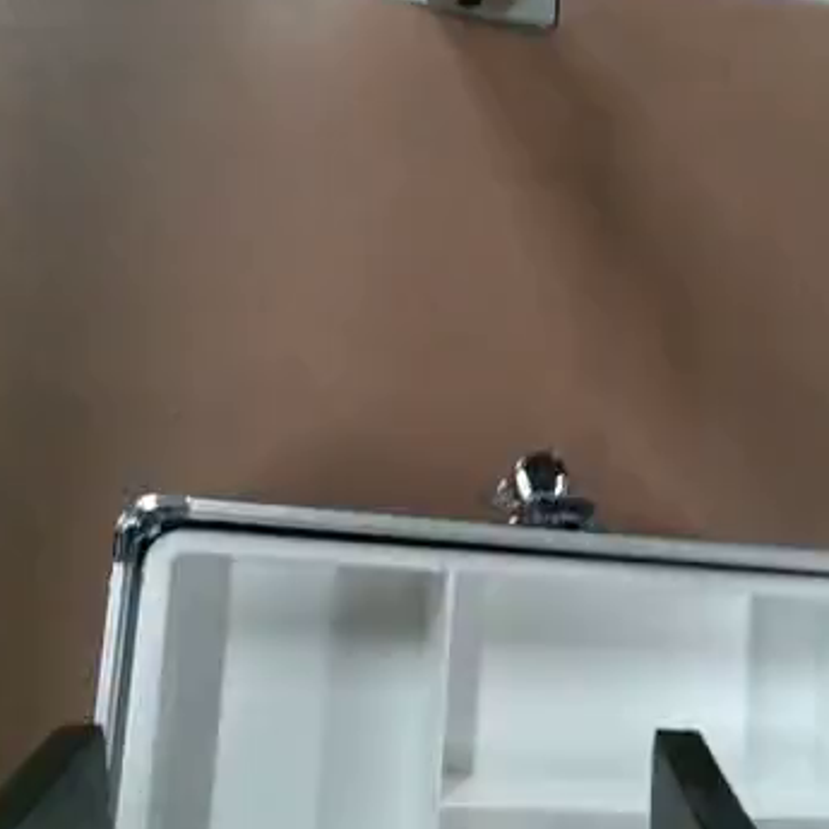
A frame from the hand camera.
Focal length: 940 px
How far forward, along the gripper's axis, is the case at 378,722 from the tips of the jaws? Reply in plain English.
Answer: That'd be 5.2 in.
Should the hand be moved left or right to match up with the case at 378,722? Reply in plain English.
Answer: left
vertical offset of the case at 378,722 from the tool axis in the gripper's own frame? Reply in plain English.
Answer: Shift 2.2 in down.
